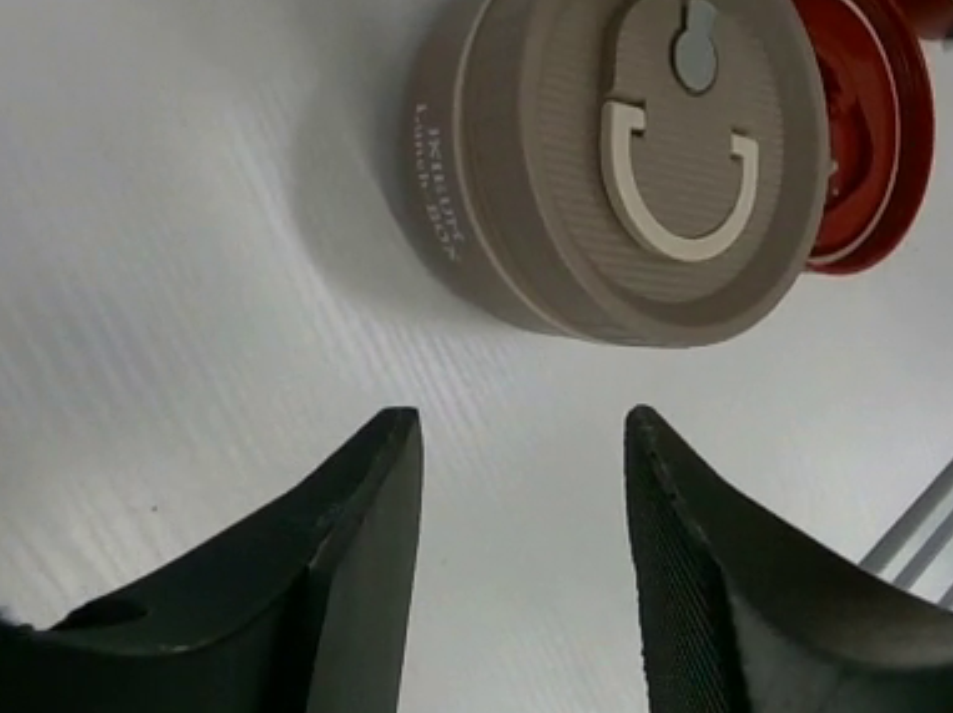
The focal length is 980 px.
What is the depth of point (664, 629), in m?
0.109
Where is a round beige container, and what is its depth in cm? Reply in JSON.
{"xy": [614, 138], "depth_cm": 24.2}
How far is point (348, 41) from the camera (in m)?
0.270
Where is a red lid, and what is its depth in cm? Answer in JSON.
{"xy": [864, 43], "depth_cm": 37.5}
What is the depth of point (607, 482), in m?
0.327
